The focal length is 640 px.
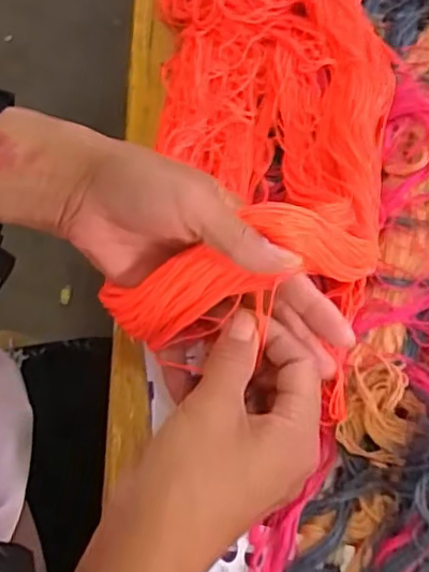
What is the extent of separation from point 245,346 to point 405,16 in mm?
284

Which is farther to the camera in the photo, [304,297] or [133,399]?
[133,399]

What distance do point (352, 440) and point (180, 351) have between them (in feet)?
0.341

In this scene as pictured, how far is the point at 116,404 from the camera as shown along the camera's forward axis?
1.271ft

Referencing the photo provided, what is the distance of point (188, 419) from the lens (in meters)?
0.287

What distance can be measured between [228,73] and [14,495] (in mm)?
304

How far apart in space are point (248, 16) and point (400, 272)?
0.212 meters

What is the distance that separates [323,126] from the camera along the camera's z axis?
410 mm

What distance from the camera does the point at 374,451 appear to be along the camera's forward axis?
0.363m

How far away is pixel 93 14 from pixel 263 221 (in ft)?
4.175

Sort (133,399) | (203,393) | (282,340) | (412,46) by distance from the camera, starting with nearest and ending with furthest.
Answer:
(203,393) < (282,340) < (133,399) < (412,46)

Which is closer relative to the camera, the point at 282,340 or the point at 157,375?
the point at 282,340

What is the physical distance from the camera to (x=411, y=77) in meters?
0.424

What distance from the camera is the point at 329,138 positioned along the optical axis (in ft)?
1.324

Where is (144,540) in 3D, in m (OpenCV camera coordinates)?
(-0.030, 0.103, 0.275)

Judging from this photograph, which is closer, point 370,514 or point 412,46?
point 370,514

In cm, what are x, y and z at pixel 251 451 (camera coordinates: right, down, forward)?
(1.5, 7.0, 28.7)

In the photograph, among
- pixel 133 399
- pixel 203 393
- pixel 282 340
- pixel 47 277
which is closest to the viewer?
pixel 203 393

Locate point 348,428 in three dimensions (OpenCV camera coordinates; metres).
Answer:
(0.072, 0.076, 0.366)

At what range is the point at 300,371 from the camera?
32.3 centimetres

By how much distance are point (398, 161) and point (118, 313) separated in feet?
0.660

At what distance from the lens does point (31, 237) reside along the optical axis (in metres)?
1.106

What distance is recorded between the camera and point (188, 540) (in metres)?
0.272
